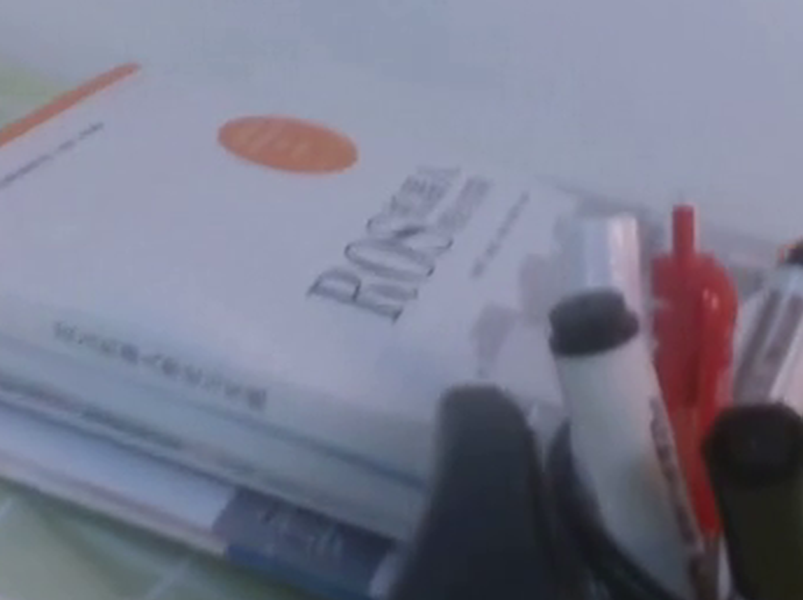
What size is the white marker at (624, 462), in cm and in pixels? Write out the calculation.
Physical size ≈ 4.9 cm
Edges: (589, 290), (647, 571)
Size in pixels = √((647 − 589)² + (571 − 290)²) = 287 px
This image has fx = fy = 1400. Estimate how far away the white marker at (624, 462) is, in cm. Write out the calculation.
Distance = focal length × physical size / size in pixels = 1400 × 4.9 / 287 = 23.9 cm
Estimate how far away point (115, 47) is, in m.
0.656
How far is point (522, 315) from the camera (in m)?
0.406
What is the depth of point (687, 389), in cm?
25.6
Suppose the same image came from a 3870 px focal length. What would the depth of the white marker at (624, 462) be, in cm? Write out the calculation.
Distance = focal length × physical size / size in pixels = 3870 × 4.9 / 287 = 66.1 cm
